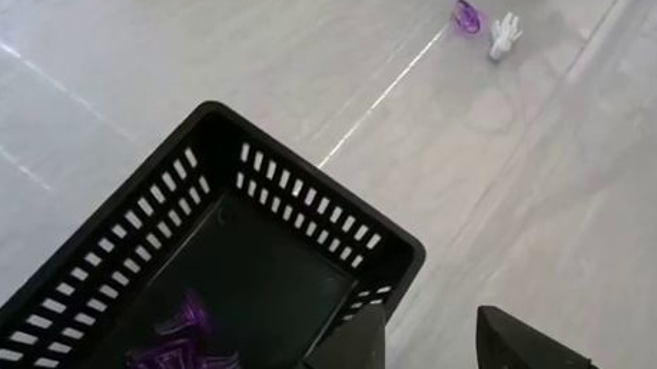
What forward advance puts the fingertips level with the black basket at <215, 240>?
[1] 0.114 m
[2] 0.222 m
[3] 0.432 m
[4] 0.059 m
1
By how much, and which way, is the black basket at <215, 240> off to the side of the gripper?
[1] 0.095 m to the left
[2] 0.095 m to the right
1
